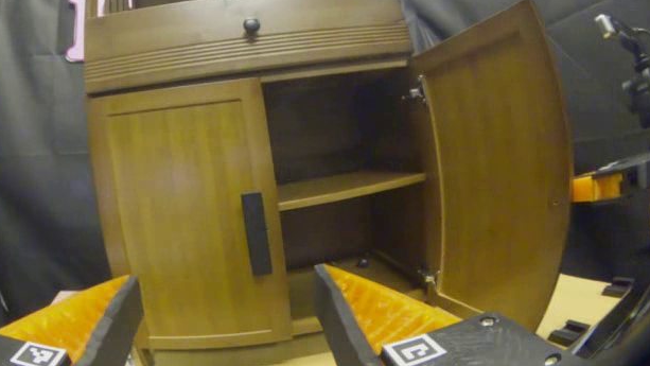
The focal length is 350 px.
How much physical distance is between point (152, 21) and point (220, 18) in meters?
0.117

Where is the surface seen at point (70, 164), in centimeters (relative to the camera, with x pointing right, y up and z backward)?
(-87.8, 3.0, -94.8)

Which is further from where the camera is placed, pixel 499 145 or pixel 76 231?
pixel 76 231

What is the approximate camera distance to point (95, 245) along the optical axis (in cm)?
102.3

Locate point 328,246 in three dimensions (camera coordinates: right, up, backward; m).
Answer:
(0.017, -0.211, -0.985)

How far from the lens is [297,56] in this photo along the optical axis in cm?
51.8

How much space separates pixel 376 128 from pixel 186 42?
509 mm

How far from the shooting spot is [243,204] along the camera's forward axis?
0.524m

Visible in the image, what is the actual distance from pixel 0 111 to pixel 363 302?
4.506 ft

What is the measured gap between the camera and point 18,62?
2.610 feet

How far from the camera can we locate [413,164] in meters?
0.686

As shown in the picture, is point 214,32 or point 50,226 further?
point 50,226

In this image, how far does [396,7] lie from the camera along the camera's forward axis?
56.9 centimetres

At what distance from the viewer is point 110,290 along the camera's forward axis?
12.8 centimetres

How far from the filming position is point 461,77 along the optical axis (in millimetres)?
491

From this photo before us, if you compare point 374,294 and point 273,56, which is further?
point 273,56

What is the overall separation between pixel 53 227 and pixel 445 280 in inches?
48.47
